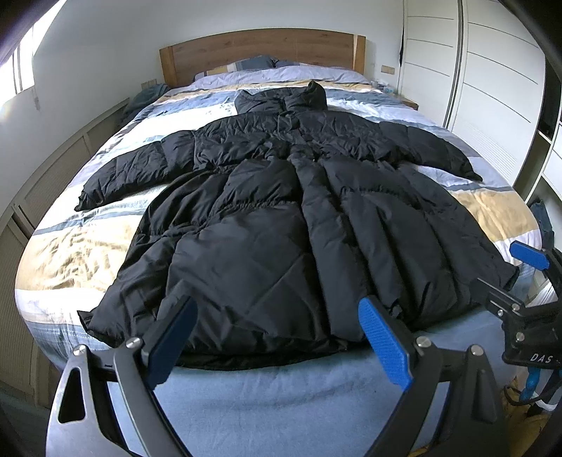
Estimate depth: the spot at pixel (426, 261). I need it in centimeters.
19.3

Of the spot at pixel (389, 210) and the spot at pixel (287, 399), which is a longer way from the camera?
spot at pixel (389, 210)

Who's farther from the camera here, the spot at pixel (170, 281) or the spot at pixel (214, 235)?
spot at pixel (214, 235)

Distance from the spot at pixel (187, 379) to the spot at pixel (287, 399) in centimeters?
10.5

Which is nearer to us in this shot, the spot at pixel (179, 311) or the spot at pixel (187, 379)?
spot at pixel (179, 311)

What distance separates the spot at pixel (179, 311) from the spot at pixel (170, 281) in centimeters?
12.6

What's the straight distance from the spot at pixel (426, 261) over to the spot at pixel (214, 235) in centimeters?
23.5

